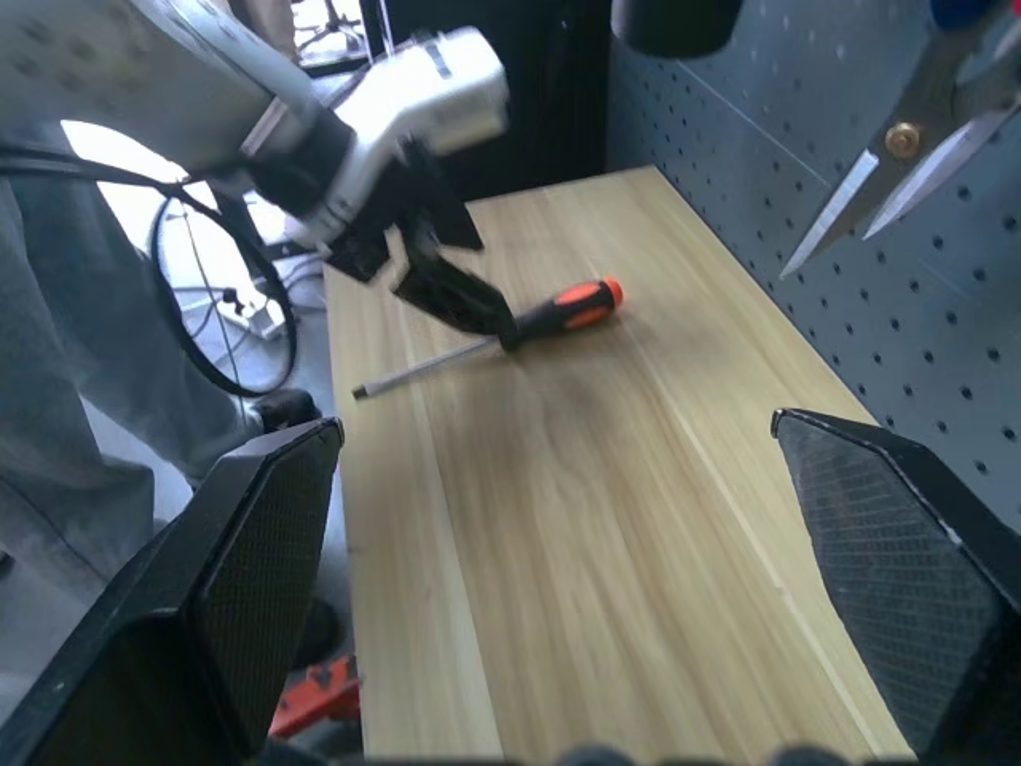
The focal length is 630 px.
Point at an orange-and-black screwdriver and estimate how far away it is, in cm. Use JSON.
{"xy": [586, 304], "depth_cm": 39.3}
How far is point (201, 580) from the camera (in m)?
0.06
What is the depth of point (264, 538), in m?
0.07
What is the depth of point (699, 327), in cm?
40.1
